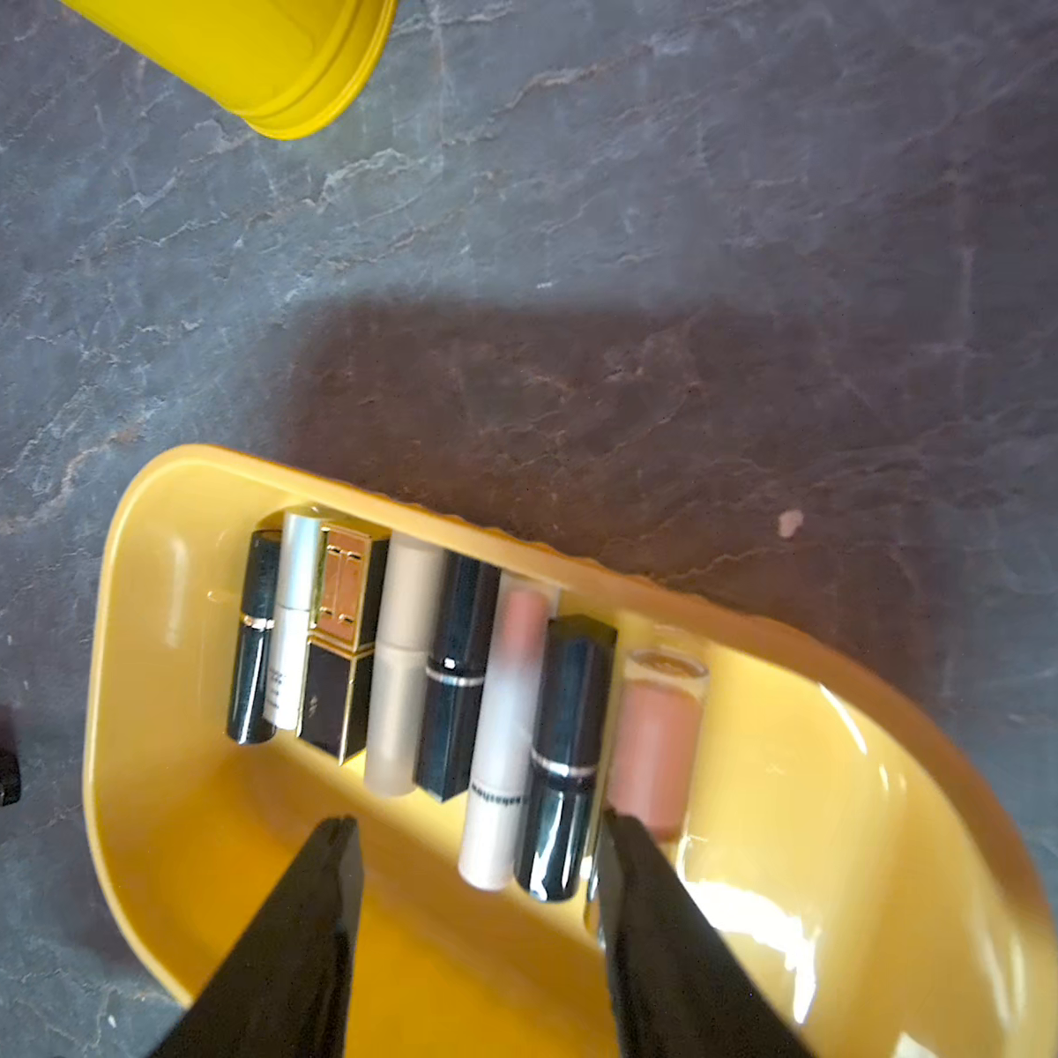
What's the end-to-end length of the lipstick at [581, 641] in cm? About 7.9 cm.
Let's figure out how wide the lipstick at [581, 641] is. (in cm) About 1.9 cm.
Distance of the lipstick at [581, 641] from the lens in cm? About 16.6 cm.
